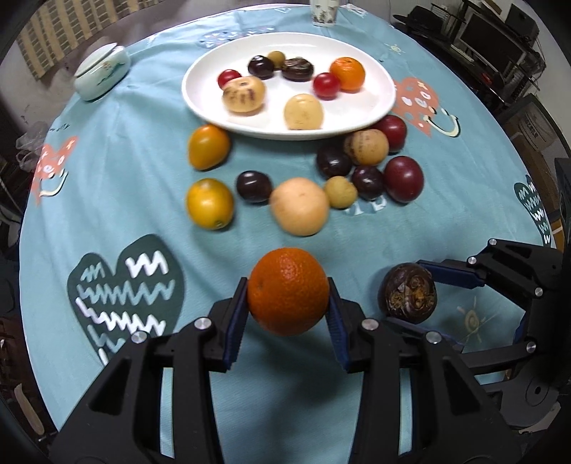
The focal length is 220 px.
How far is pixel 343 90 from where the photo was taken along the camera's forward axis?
0.23 m

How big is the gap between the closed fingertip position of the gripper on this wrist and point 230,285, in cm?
4.8

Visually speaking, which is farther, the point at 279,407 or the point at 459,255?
the point at 459,255

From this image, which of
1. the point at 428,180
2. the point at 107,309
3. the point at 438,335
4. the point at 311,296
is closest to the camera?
the point at 438,335

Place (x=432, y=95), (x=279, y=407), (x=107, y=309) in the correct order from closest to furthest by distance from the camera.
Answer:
(x=279, y=407) < (x=107, y=309) < (x=432, y=95)

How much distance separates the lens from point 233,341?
7.5 cm

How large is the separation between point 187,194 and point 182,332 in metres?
0.11

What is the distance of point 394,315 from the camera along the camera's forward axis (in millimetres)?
121

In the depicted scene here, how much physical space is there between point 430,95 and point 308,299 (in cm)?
36.3

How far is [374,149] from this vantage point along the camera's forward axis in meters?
0.17

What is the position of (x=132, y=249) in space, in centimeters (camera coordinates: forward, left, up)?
(16.2, 13.8, -2.1)

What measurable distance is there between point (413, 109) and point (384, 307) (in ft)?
0.86

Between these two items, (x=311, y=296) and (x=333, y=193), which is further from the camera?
(x=333, y=193)

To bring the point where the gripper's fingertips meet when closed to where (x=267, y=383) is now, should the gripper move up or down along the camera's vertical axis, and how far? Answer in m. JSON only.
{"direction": "down", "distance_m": 0.079}

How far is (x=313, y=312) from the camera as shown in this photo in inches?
3.80

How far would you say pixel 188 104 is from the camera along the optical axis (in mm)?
178

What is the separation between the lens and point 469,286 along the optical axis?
112mm

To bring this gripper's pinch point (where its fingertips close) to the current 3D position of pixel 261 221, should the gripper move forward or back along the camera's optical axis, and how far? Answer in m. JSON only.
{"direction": "forward", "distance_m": 0.045}

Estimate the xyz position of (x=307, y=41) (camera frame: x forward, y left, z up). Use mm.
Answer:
(252, -34, 291)

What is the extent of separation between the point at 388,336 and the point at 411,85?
36.2 centimetres

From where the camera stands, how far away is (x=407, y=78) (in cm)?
25.8

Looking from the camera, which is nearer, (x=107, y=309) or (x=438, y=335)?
(x=438, y=335)

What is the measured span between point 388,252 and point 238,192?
0.13 metres

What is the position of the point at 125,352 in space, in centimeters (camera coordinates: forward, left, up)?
(5.3, 5.7, -4.5)

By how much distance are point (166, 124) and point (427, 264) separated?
0.982 ft

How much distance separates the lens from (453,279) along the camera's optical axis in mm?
122

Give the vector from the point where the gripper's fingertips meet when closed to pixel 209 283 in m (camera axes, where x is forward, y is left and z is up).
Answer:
(0.025, 0.057, -0.008)
